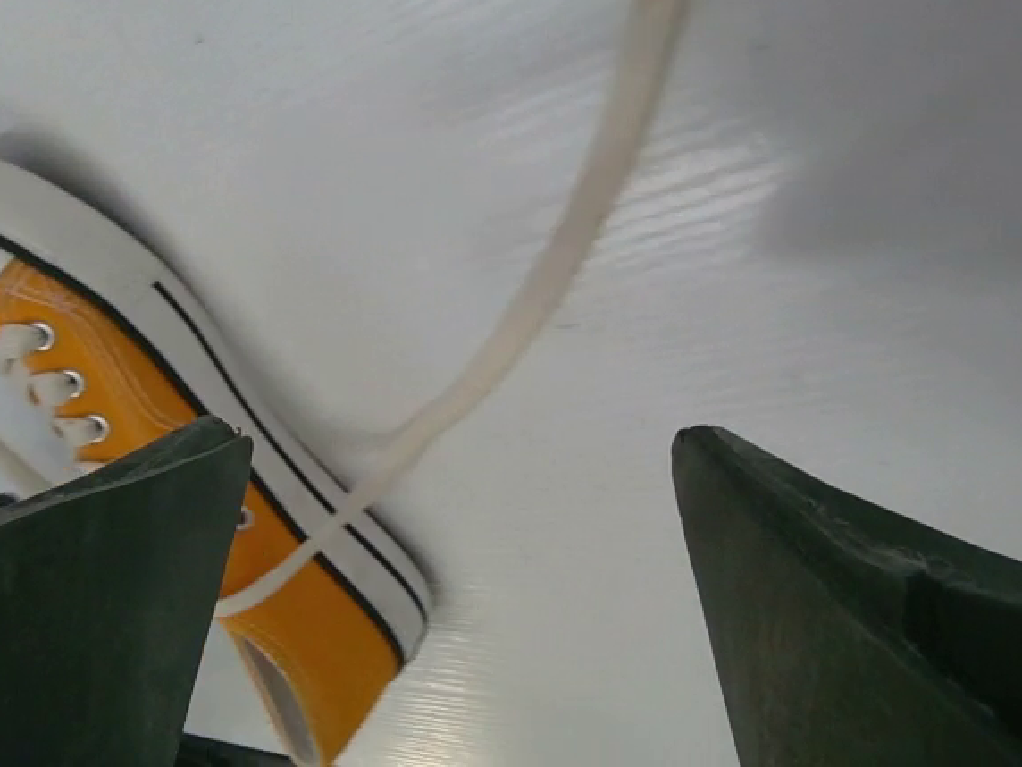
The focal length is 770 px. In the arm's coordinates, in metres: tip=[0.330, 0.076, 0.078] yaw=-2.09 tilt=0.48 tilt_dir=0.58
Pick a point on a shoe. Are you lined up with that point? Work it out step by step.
Shoe: at (84, 319)
Where the gripper would land: (571, 263)
Gap right in the picture: about -0.140 m
Gap up in the picture: about -0.036 m
Picture right, in the arm's axes = (cos(yaw), sin(yaw)) = (cos(-2.09), sin(-2.09)) = (-0.496, -0.868)
Picture up, in the arm's axes = (-sin(yaw), cos(yaw)) = (0.868, -0.496)
Move = gap right * picture right + gap up * picture up = -0.140 * (-0.496, -0.868) + (-0.036) * (0.868, -0.496) = (0.038, 0.139) m
New position = tip + move = (0.330, 0.076) + (0.038, 0.139) = (0.368, 0.215) m
Distance to move = sqrt(0.038^2 + 0.139^2) = 0.144 m
Lined up (within 0.02 m)? 0.144 >= 0.02, so no
